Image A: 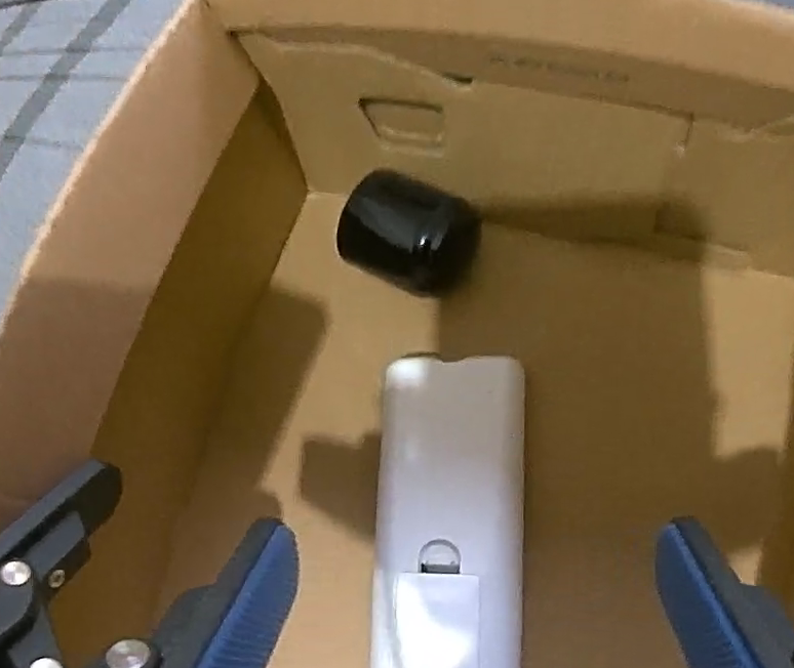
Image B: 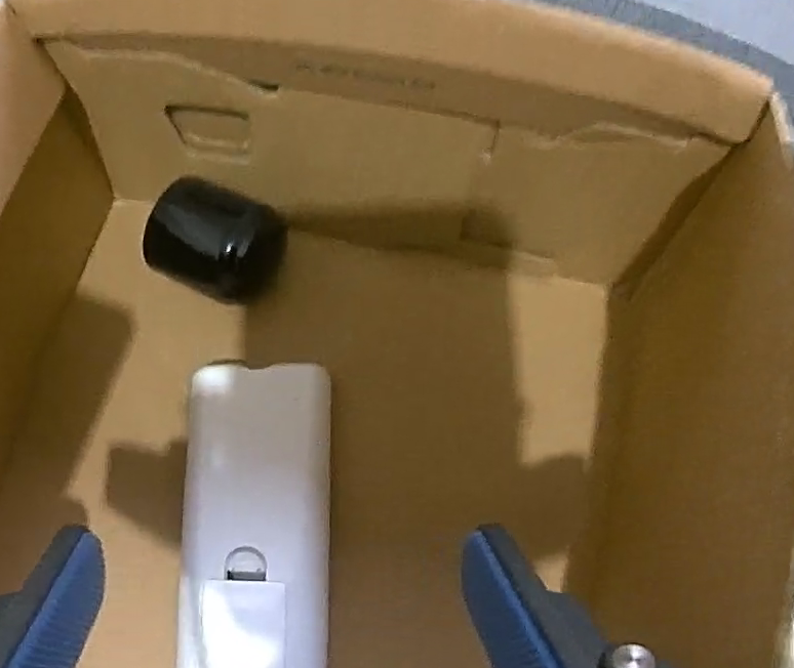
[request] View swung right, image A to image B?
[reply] yes
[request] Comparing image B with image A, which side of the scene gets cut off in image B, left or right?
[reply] left
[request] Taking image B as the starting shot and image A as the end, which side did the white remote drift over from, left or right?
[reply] left
